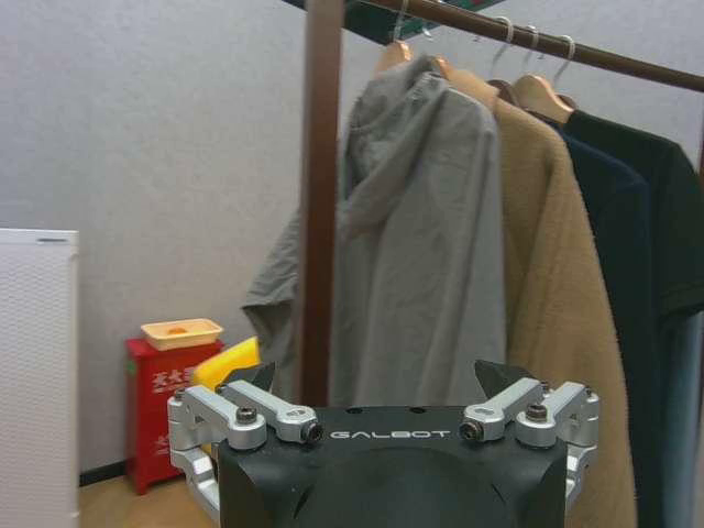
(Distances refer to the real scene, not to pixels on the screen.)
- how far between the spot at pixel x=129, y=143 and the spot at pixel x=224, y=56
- roughly 1.9 feet
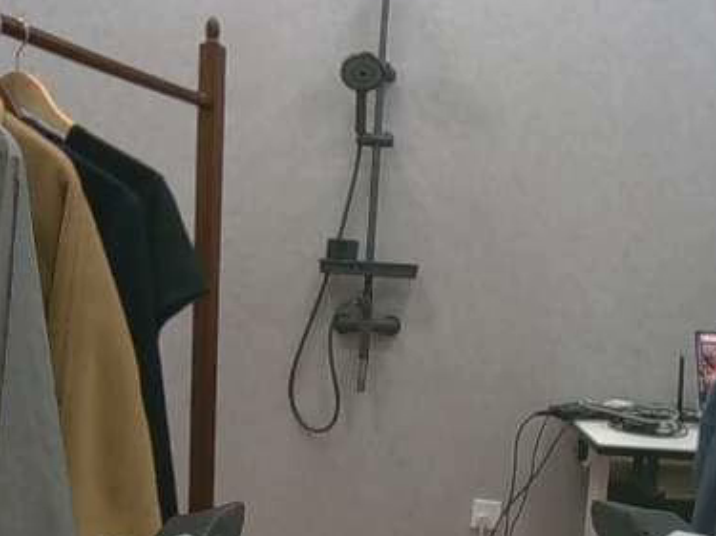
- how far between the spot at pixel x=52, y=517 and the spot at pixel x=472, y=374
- roughly 5.4 feet
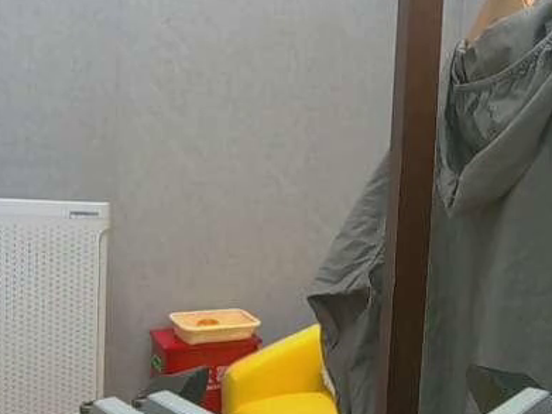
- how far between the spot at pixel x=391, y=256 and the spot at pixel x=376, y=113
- roughly 6.2 feet
